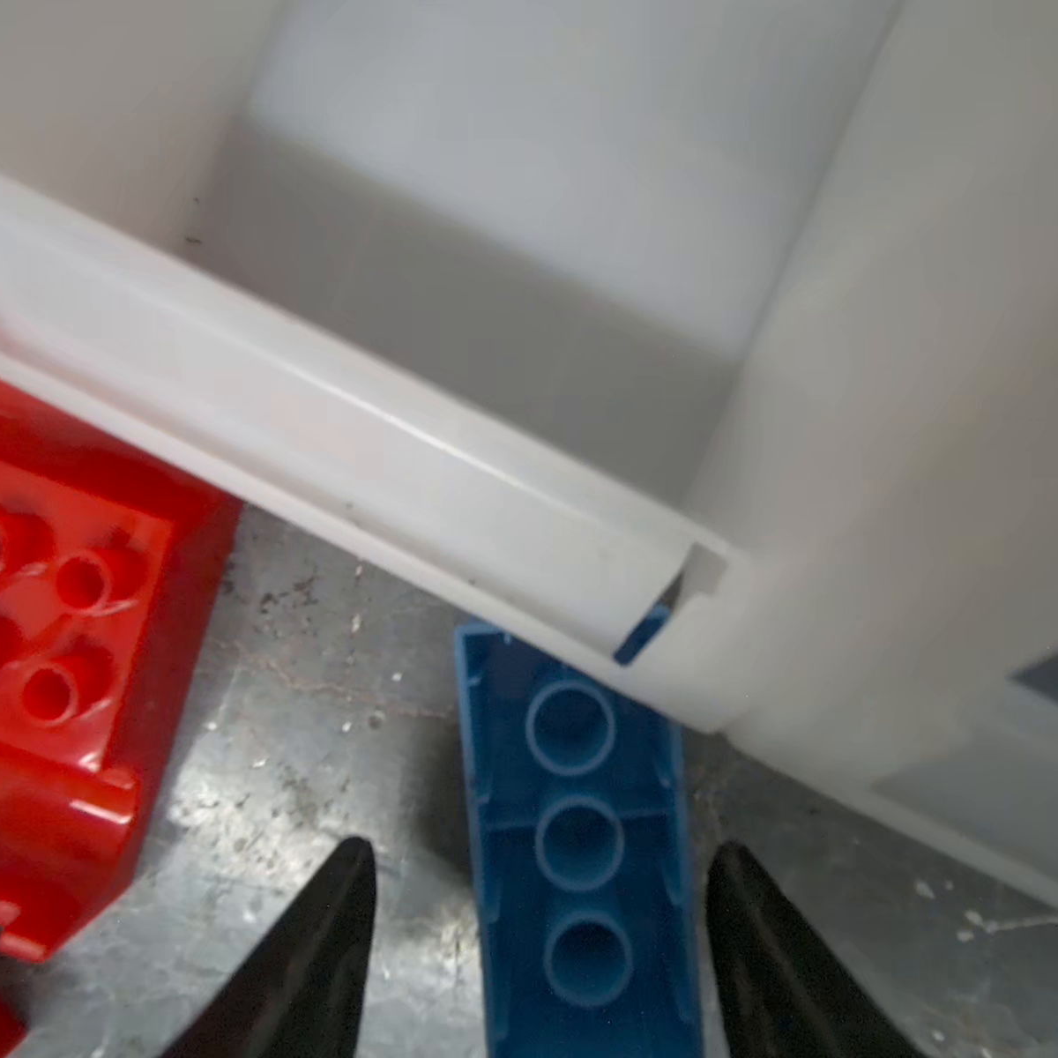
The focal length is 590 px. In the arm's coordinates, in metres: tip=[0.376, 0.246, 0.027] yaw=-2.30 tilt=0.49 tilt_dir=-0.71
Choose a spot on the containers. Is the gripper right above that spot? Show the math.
Containers: at (377, 440)
Spot straight below the gripper: (540, 867)
Offset right in the image: about -0.017 m
Offset up in the image: about 0.060 m
Image right, in the arm's axes = (cos(yaw), sin(yaw)) = (cos(-2.30), sin(-2.30)) = (-0.666, -0.746)
Image up, in the arm's axes = (-sin(yaw), cos(yaw)) = (0.746, -0.666)
Move = offset right * image right + offset up * image up = -0.017 * (-0.666, -0.746) + 0.060 * (0.746, -0.666) = (0.056, -0.027) m
Target = tip + move = (0.376, 0.246) + (0.056, -0.027) = (0.432, 0.219) m
Distance to move = sqrt(0.056^2 + (-0.027)^2) = 0.062 m
Lined up (within 0.02 m)? 0.062 >= 0.02, so no
